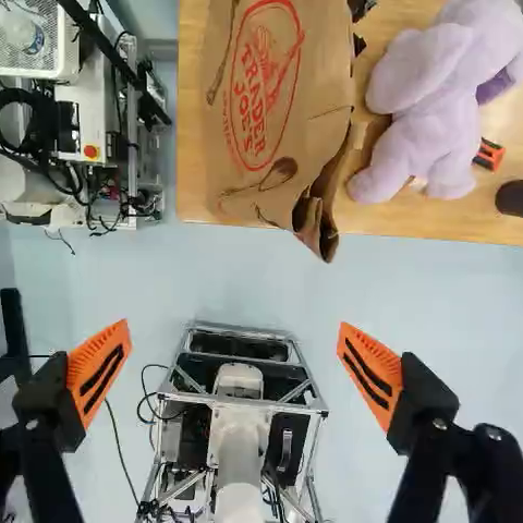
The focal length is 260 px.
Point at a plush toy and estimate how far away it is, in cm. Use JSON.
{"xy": [437, 73], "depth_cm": 34.7}
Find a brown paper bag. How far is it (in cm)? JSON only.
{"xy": [278, 57], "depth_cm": 29.0}
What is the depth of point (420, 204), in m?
0.530
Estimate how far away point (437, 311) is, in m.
1.335
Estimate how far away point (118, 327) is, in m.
0.165
